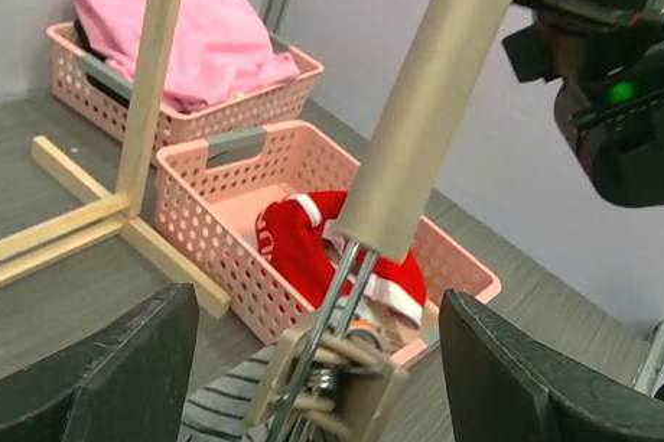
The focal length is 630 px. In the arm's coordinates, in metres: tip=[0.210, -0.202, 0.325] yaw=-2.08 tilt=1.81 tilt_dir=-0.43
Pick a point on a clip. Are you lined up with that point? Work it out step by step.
Clip: at (334, 390)
Spot straight below the gripper: (313, 302)
Error right in the image ~ 0.005 m
Error up in the image ~ -0.025 m
Image right, in the arm's axes = (cos(yaw), sin(yaw)) = (cos(-2.08), sin(-2.08)) = (-0.487, -0.873)
Image up, in the arm's axes = (-sin(yaw), cos(yaw)) = (0.873, -0.487)
Move = error right * image right + error up * image up = 0.005 * (-0.487, -0.873) + (-0.025) * (0.873, -0.487) = (-0.024, 0.008) m
Goal = tip + move = (0.210, -0.202) + (-0.024, 0.008) = (0.186, -0.194) m
Distance to move = sqrt((-0.024)**2 + 0.008**2) = 0.025 m
Lined up (within 0.02 m)? 0.025 >= 0.02, so no
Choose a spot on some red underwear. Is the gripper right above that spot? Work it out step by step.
Red underwear: at (298, 239)
Spot straight below the gripper: (313, 302)
Error right in the image ~ 0.051 m, ignoring height (the point only appears left of the landing spot because of the viewpoint)
Error up in the image ~ 0.317 m
Image right, in the arm's axes = (cos(yaw), sin(yaw)) = (cos(-2.08), sin(-2.08)) = (-0.487, -0.873)
Image up, in the arm's axes = (-sin(yaw), cos(yaw)) = (0.873, -0.487)
Move = error right * image right + error up * image up = 0.051 * (-0.487, -0.873) + 0.317 * (0.873, -0.487) = (0.252, -0.199) m
Goal = tip + move = (0.210, -0.202) + (0.252, -0.199) = (0.462, -0.401) m
Distance to move = sqrt(0.252**2 + (-0.199)**2) = 0.321 m
Lined up (within 0.02 m)? 0.321 >= 0.02, so no
